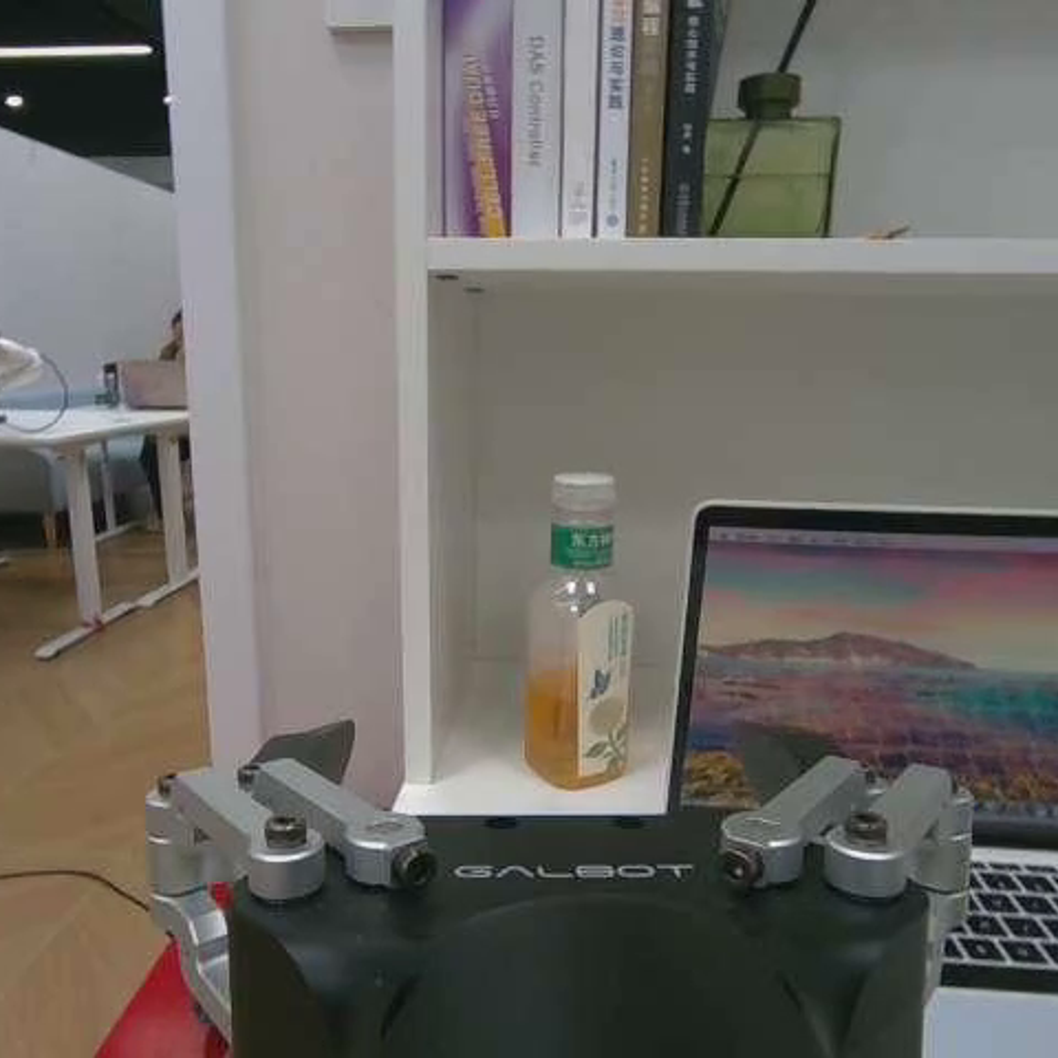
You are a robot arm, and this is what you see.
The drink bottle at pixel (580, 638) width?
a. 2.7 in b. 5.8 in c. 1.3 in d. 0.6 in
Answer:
a
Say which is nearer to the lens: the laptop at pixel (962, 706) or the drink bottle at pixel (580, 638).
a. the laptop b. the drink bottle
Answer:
a
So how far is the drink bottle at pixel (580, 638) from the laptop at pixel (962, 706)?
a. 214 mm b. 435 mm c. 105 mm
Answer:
a
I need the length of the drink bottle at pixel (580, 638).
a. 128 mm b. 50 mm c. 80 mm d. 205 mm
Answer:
d
